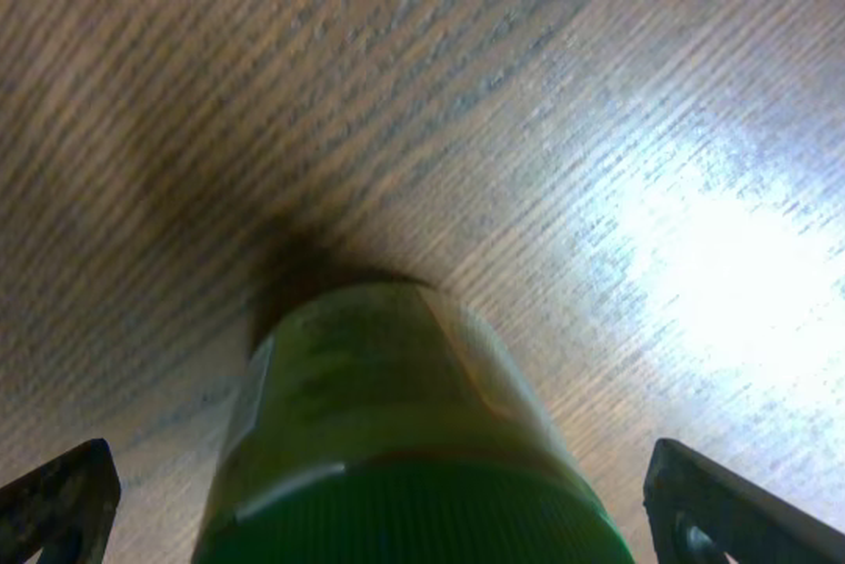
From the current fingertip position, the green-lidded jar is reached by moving 2 millimetres to the right, 27 millimetres up and 26 millimetres back.
